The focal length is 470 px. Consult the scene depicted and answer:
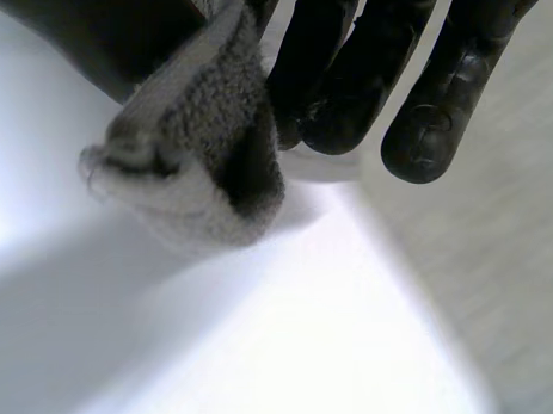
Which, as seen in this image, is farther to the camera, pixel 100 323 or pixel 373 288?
pixel 373 288

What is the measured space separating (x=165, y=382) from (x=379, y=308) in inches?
12.60

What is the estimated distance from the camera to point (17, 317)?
243 millimetres

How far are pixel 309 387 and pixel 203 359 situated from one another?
109 mm

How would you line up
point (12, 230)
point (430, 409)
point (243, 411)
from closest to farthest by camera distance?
point (12, 230), point (243, 411), point (430, 409)

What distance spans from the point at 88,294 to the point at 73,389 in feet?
0.170

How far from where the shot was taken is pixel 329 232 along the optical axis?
55.2 cm

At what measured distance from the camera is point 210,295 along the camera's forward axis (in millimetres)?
349

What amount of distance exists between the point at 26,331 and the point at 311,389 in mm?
224

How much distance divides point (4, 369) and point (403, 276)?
475mm

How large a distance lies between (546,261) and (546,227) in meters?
0.040

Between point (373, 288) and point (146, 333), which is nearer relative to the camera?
point (146, 333)

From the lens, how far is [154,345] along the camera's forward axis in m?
0.292

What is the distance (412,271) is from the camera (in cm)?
59.8

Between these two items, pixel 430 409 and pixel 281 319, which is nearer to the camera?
pixel 281 319

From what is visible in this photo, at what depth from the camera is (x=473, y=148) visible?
0.528 m

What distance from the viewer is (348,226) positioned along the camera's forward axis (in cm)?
59.3

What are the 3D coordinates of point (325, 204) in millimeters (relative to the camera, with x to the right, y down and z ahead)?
(60, -3, 578)

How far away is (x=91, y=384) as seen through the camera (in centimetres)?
25.5

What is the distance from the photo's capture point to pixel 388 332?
535 mm

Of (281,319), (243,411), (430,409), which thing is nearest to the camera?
(243,411)

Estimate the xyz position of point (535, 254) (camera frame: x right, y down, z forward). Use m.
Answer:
(0.290, 0.053, 0.529)

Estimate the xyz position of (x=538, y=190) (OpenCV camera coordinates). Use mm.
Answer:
(284, -18, 511)
